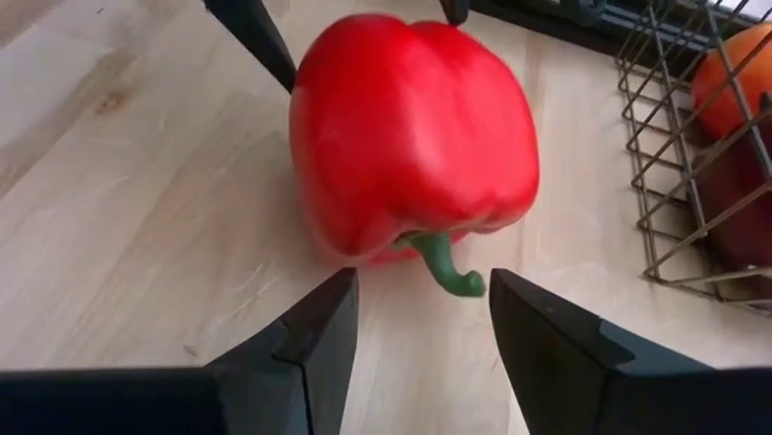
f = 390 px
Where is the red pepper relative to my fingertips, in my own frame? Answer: Left: 0.4 cm, up: 4.3 cm and back: 0.3 cm
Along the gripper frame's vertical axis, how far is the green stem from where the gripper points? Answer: Down: 0.3 cm
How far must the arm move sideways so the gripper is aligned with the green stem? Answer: Right: 1.2 cm
